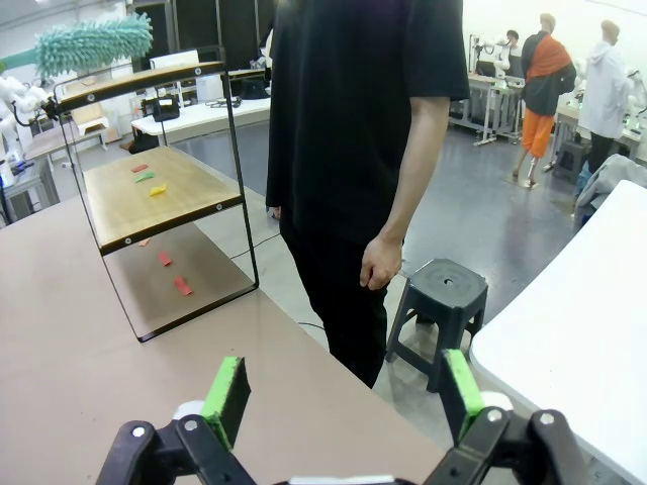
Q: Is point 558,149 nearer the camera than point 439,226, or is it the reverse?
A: point 439,226
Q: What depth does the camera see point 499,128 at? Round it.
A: around 435 centimetres
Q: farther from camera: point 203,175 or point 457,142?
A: point 457,142
